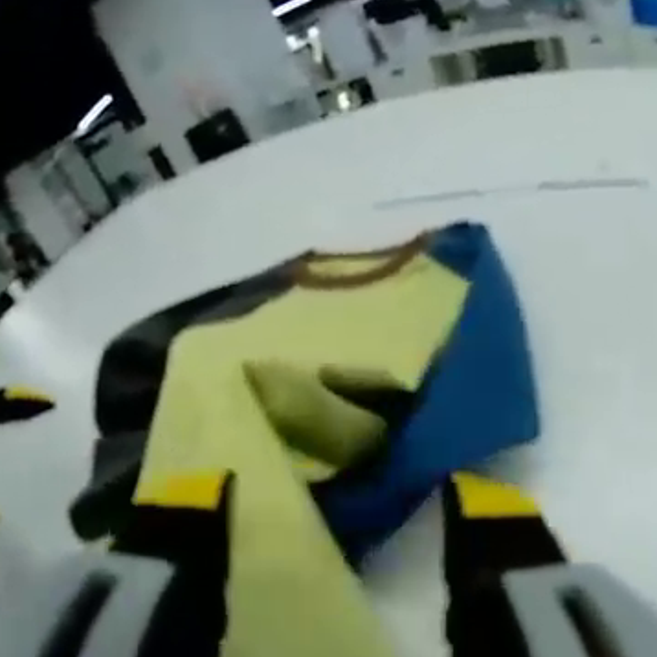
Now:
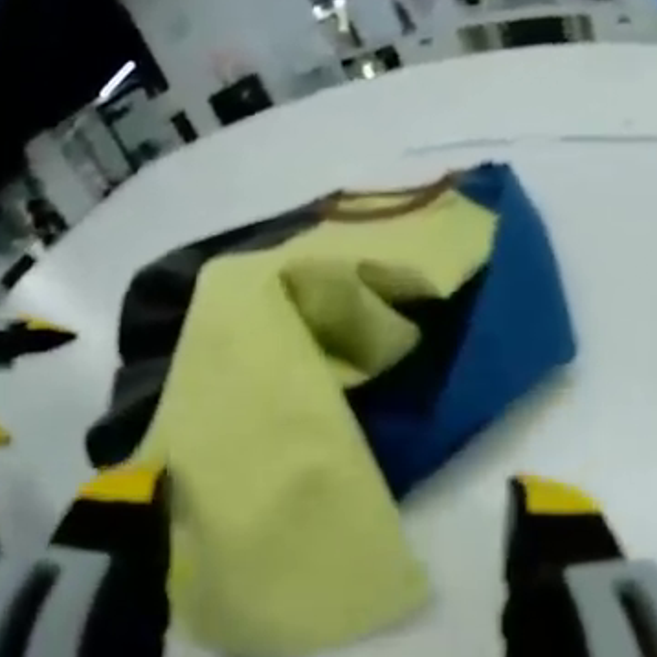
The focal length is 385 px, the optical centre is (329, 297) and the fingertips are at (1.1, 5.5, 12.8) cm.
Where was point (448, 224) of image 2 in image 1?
[419, 291]
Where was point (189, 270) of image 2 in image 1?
[161, 341]
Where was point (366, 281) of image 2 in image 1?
[327, 384]
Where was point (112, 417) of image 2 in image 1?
[94, 490]
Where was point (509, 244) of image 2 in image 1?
[478, 316]
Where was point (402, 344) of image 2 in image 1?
[366, 436]
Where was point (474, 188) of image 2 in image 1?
[446, 250]
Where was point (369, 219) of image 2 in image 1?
[340, 285]
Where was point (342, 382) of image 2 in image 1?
[306, 476]
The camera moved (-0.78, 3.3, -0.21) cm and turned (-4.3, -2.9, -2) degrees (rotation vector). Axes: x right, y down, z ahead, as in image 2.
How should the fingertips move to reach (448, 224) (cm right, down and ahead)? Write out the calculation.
Same point in image 1: (419, 291)
Lens distortion: too large to triangulate
Depth ≈ 25.9 cm
Right of the camera ≈ 8.4 cm
Down from the camera ≈ -5.1 cm
Offset = (right, down, depth) − fingertips = (8.4, -5.1, 25.9) − (1.1, 5.5, 12.8) = (7.3, -10.6, 13.1) cm
Between the fingers? no
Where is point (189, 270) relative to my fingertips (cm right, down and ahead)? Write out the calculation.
Same point in image 1: (161, 341)
Lens distortion: too large to triangulate
Depth ≈ 33.0 cm
Right of the camera ≈ -12.6 cm
Down from the camera ≈ -2.4 cm
Offset = (right, down, depth) − fingertips = (-12.6, -2.4, 33.0) − (1.1, 5.5, 12.8) = (-13.7, -7.9, 20.2) cm
Between the fingers? no
